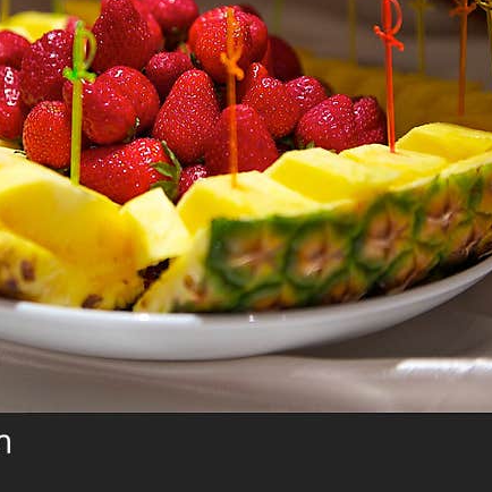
Let me know the depth of the red strawberry @ 129,169. Answer: 26.4 inches
If you stretched a string from the red strawberry @ 129,169 straight to the pineapple chunk @ 56,213, how long would it be? Answer: 2.4 inches
If you measured straight from the orange cocktail pick @ 230,84 to the point at 478,200 with a ruler, what would you get? Answer: 4.2 inches
Estimate depth: the white plate. Answer: 23.8 inches
The pineapple chunk @ 56,213 is how far from the camera? Answer: 24.3 inches
the camera and the orange cocktail pick @ 230,84 more than 60 inches apart? True or false? Answer: false
